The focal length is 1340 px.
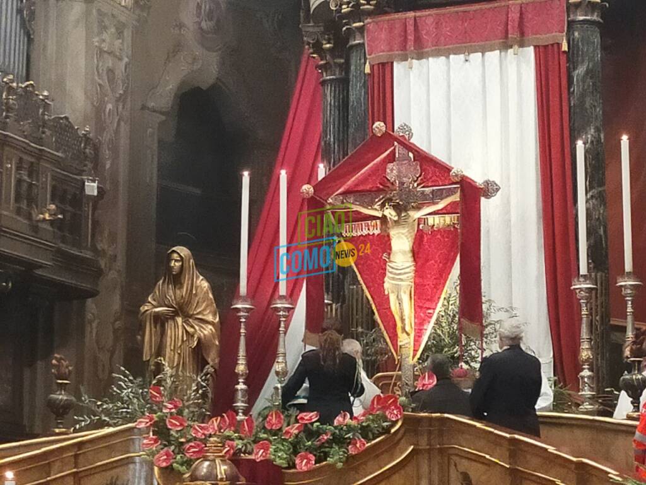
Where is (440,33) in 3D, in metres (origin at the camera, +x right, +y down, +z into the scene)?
(1.00, -1.78, 11.44)

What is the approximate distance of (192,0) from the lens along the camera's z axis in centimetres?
1370

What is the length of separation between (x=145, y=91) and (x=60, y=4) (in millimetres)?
1189

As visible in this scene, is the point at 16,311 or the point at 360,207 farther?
the point at 16,311

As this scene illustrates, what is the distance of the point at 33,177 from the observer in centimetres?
1139

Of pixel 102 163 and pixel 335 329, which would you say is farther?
pixel 102 163

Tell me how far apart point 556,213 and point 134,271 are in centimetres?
420

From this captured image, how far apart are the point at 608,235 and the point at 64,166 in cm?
483

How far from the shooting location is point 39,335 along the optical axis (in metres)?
11.8

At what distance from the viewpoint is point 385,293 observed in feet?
31.9

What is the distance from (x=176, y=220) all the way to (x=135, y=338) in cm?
134

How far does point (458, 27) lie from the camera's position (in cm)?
1138

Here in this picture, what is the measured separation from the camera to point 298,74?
537 inches

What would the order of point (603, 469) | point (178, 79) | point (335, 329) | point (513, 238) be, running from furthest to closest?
point (178, 79)
point (513, 238)
point (335, 329)
point (603, 469)

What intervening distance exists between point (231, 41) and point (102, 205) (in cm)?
257

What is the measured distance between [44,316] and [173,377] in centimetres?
218

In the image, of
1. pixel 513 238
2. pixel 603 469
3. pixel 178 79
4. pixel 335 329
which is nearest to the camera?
pixel 603 469

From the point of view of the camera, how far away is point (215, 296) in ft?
43.8

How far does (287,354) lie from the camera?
11828mm

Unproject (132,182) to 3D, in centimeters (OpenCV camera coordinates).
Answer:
(-182, -57, 1280)

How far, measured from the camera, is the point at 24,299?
38.0ft

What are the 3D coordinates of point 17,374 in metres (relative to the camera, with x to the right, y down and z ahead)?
(-2.62, 1.13, 11.53)
